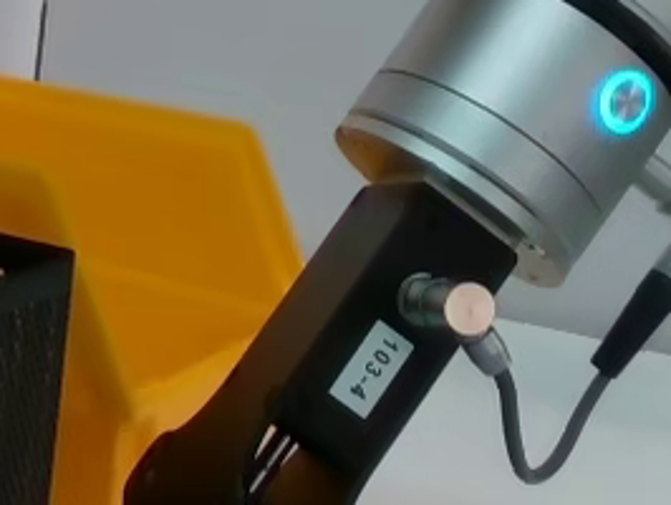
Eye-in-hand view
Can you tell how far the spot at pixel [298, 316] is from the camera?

Roughly 321 mm

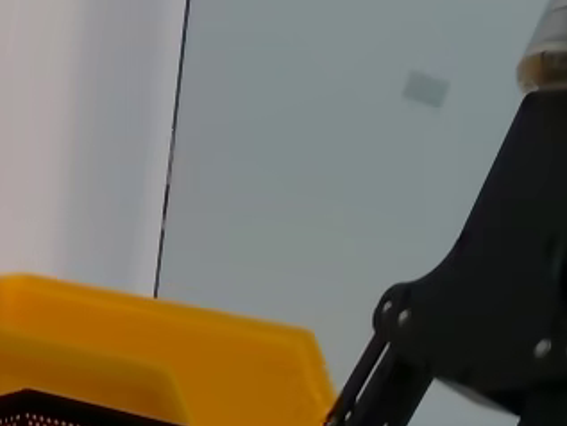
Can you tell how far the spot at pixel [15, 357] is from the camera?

Roughly 433 mm

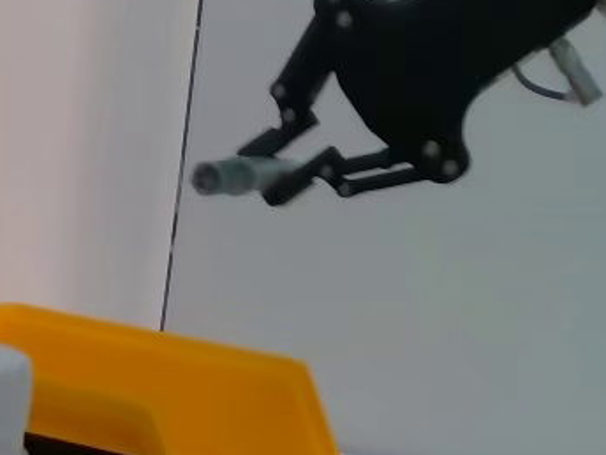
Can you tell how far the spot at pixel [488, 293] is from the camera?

Roughly 786 mm

